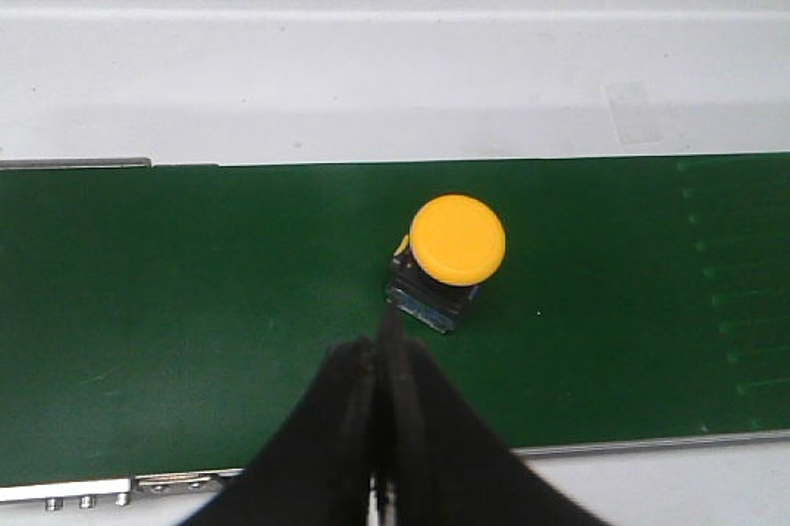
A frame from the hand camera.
Judging by the image, how wide do you think the yellow button seen at (455, 234) is, in millimetres? Digits only.
39
Compute the depth of the yellow button seen at (455, 234) in camera coordinates. Answer in millimetres. Digits only.
297
